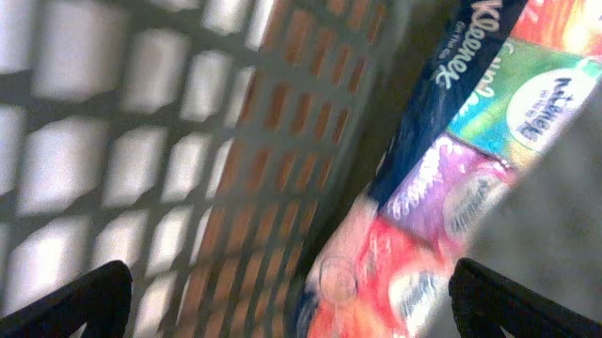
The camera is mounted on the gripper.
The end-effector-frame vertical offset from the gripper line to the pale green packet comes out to 4.1 cm up.
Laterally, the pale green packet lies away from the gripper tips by 10.0 cm right.
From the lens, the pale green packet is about 13.5 cm away.
